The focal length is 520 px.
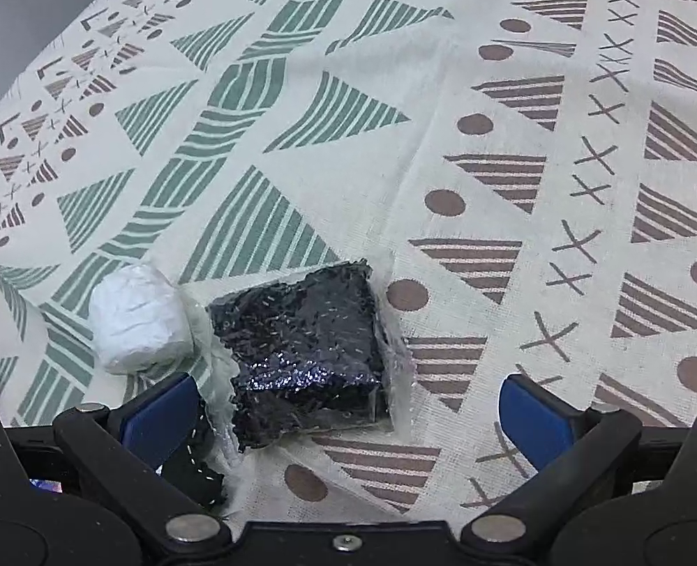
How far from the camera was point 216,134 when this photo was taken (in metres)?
0.306

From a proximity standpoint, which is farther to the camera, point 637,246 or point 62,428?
point 637,246

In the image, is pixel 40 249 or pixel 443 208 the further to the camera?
pixel 40 249

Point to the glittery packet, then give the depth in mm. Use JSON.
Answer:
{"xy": [312, 344], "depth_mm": 181}

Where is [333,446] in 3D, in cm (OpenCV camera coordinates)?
(-0.6, 5.9, 18.3)

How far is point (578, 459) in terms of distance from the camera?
0.238ft

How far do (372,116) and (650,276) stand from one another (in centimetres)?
15.6

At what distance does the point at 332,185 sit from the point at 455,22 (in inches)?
5.11

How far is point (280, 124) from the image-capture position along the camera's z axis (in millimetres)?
283

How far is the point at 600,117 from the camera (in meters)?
0.219

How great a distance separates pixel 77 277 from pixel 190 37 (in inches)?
9.09

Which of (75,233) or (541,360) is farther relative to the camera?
(75,233)

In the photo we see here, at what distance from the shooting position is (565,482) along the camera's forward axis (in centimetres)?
6.7

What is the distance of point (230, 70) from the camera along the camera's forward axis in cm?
33.2

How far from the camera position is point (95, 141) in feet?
1.186

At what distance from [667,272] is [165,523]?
196mm

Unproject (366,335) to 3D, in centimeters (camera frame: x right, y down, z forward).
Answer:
(0.6, 1.8, 18.1)

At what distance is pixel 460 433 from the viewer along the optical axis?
0.177 metres

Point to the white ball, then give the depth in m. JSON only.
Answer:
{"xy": [141, 316], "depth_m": 0.205}
